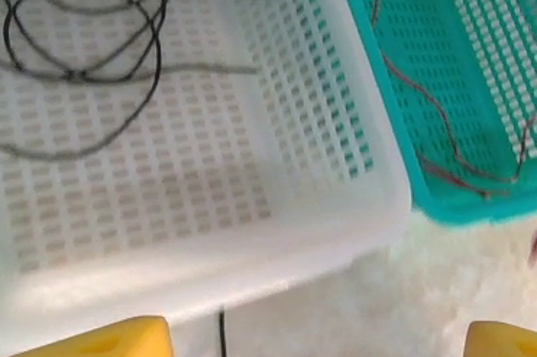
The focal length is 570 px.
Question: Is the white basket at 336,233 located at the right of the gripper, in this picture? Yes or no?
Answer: yes

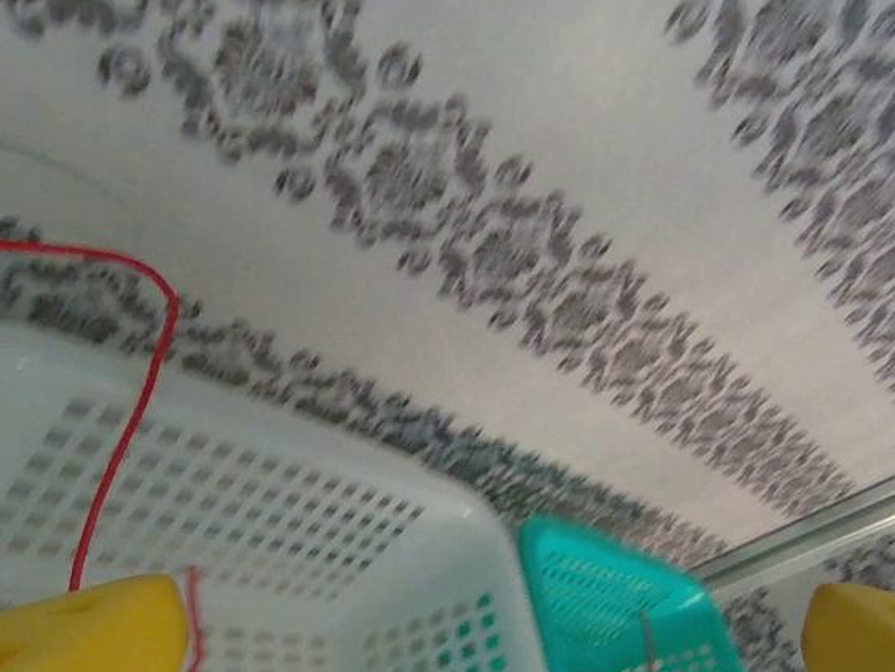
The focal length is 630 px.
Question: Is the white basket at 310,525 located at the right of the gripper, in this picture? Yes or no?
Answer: no

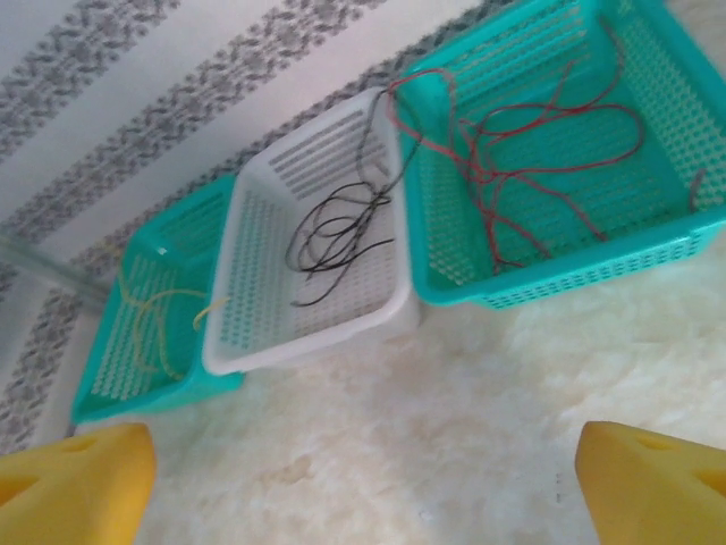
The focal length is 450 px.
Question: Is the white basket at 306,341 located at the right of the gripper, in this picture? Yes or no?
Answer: no

